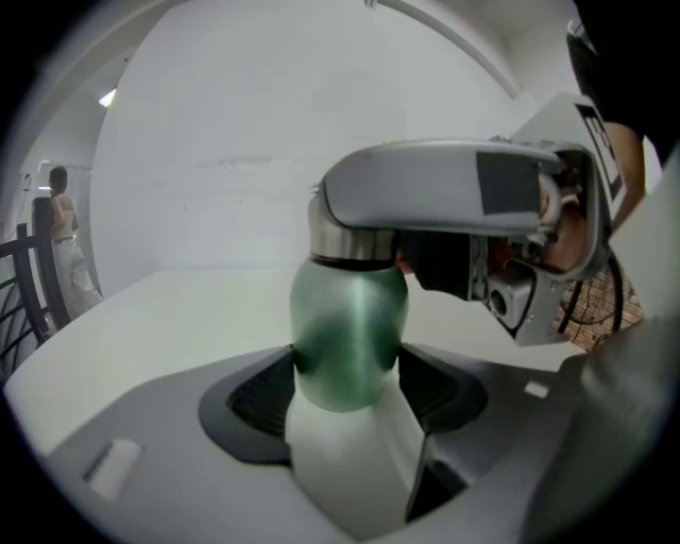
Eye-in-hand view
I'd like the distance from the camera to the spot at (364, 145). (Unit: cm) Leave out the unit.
38.6
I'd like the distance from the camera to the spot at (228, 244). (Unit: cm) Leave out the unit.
37.7
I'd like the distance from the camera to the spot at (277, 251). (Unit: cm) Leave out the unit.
41.6
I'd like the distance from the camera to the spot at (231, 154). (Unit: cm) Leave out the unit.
30.9
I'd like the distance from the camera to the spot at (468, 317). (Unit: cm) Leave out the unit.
34.1
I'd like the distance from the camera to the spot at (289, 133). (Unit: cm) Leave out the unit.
33.1
